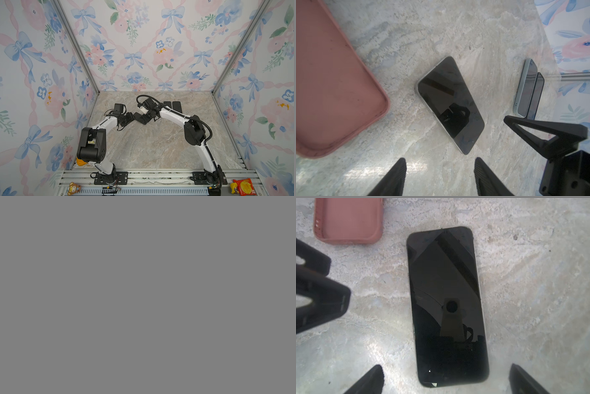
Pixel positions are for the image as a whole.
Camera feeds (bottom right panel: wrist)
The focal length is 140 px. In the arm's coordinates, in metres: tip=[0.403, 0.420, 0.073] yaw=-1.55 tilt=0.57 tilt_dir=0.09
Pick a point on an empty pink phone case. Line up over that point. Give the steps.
Empty pink phone case: pixel (349, 203)
Where the gripper would land: (447, 351)
Error right in the picture ≈ -0.113 m
Error up in the picture ≈ 0.154 m
Picture right, in the arm's axes = (cos(yaw), sin(yaw)) = (cos(-1.55), sin(-1.55)) = (0.021, -1.000)
Picture up, in the arm's axes = (-sin(yaw), cos(yaw)) = (1.000, 0.021)
Move = error right × picture right + error up × picture up = -0.113 × (0.021, -1.000) + 0.154 × (1.000, 0.021) = (0.152, 0.116) m
Target = tip + move = (0.403, 0.420) + (0.152, 0.116) = (0.555, 0.536) m
Distance to move = √(0.152² + 0.116²) = 0.191 m
Lined up to begin with (within 0.02 m)? 0.191 ≥ 0.02, so no
